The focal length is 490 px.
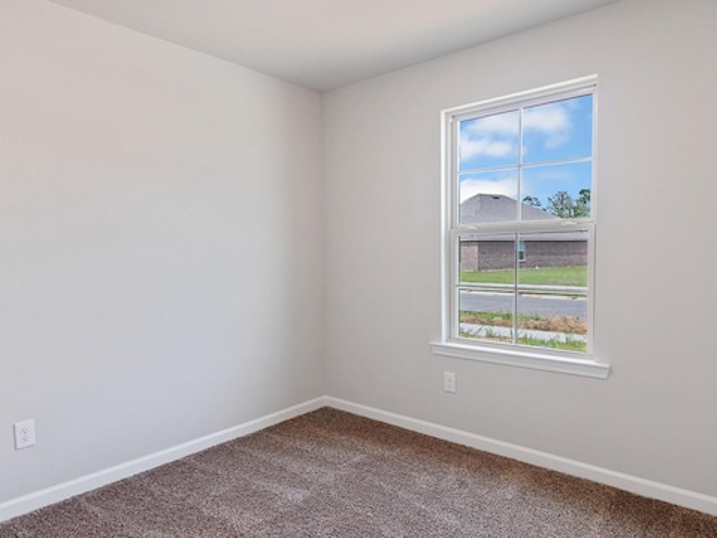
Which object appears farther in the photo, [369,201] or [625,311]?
[369,201]

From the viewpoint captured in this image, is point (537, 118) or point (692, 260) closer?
point (692, 260)

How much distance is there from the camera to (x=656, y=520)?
7.12 feet

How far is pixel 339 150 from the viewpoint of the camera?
137 inches

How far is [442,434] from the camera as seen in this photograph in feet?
9.97

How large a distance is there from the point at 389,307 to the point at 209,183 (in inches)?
54.6

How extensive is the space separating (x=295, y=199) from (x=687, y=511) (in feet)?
8.79

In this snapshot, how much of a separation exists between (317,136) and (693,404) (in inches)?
105

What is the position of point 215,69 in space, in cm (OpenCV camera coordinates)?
(-84, -117, 284)

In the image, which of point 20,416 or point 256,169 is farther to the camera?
point 256,169

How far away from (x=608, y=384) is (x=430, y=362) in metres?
0.98

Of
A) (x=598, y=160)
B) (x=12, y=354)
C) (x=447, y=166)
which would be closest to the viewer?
(x=12, y=354)

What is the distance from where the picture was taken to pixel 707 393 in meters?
2.23

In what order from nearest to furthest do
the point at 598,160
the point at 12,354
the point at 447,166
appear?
the point at 12,354 < the point at 598,160 < the point at 447,166

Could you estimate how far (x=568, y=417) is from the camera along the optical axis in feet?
8.50

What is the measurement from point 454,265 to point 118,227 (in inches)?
75.4

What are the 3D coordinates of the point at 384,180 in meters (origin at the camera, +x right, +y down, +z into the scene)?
(0.17, -0.59, 3.26)

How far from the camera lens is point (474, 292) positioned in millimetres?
2996

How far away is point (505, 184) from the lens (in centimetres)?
286

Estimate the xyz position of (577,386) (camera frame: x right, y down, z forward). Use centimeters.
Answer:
(109, 59, 256)

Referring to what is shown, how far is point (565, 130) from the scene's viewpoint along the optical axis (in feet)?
8.67

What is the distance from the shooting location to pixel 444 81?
9.69 ft

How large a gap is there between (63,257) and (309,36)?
1677mm
